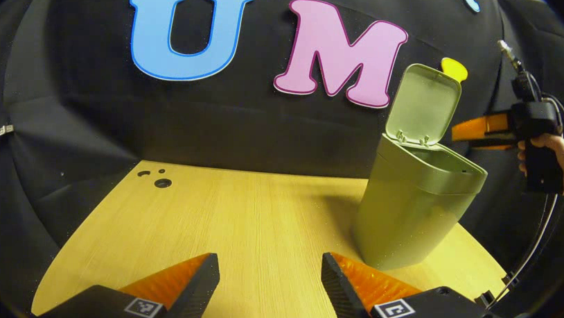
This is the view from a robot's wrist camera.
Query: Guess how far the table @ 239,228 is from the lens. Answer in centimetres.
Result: ~48.9 cm
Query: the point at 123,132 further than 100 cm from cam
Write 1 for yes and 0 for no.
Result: 0
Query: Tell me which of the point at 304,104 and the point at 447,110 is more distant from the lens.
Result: the point at 304,104
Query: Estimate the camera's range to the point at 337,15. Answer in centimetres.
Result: ~44.4 cm
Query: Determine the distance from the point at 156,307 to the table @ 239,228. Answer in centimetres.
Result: ~44.3 cm
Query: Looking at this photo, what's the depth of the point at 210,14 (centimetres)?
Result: ~39.2 cm
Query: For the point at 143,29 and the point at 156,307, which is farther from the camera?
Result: the point at 143,29
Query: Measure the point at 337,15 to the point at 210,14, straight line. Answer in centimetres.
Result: ~31.6 cm
